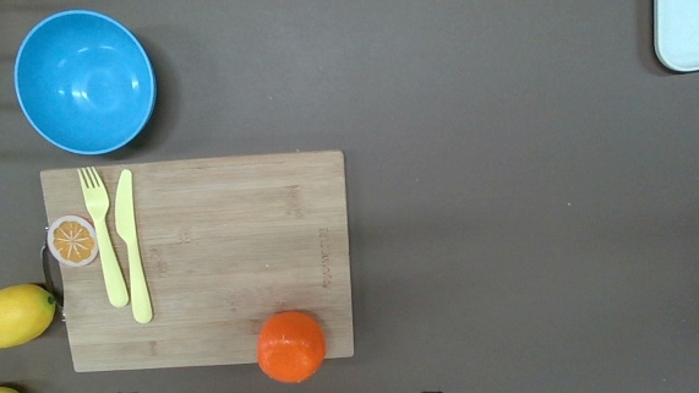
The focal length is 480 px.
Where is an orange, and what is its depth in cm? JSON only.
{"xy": [291, 340], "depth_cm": 48.5}
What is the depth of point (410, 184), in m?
0.528
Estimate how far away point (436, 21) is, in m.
0.498
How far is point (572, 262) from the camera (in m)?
0.545
